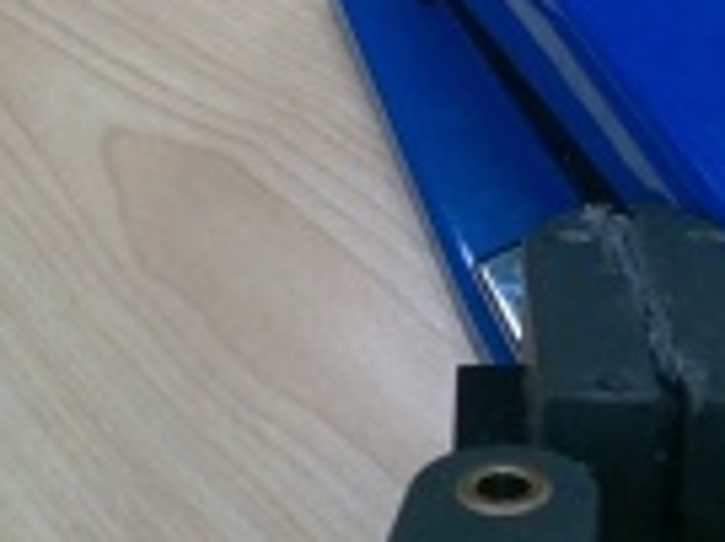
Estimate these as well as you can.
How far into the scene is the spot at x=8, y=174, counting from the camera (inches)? ~8.1 inches
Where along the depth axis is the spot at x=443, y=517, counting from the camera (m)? ~0.070 metres
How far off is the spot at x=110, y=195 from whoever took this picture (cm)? ~19.6 centimetres
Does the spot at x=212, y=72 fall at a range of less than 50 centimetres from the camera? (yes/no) yes
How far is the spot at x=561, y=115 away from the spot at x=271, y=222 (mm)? ~60 millimetres
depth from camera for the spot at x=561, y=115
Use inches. ~5.4 inches
